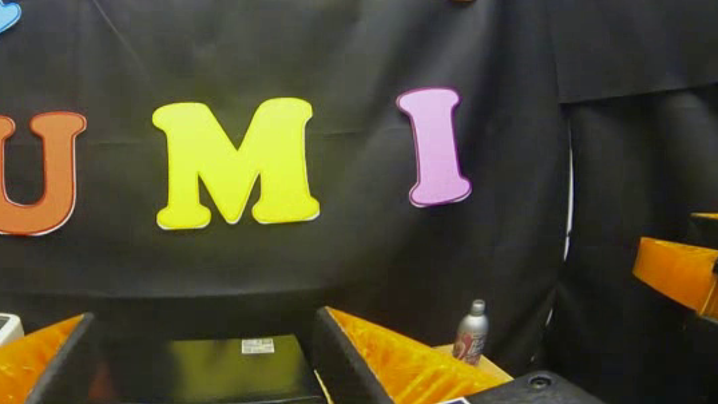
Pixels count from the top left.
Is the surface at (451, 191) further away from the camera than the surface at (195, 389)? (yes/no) Yes.
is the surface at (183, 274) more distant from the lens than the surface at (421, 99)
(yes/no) No.
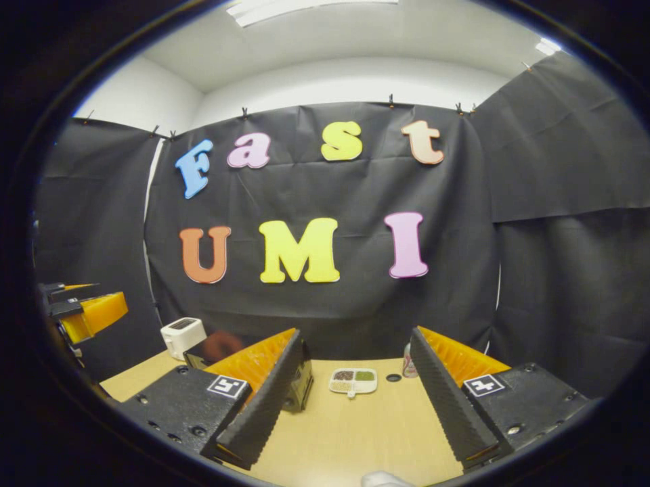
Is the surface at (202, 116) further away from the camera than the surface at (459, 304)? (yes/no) Yes.
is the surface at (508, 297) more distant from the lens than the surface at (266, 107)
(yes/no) No.
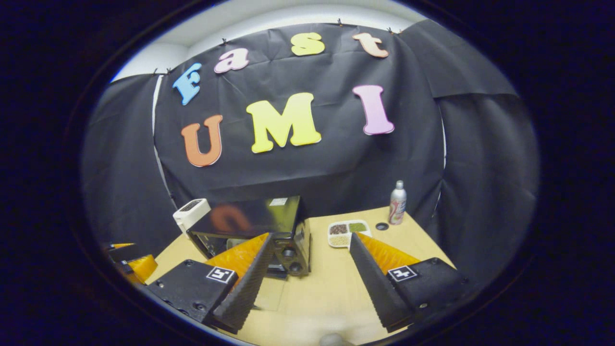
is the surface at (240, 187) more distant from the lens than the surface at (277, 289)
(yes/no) Yes.
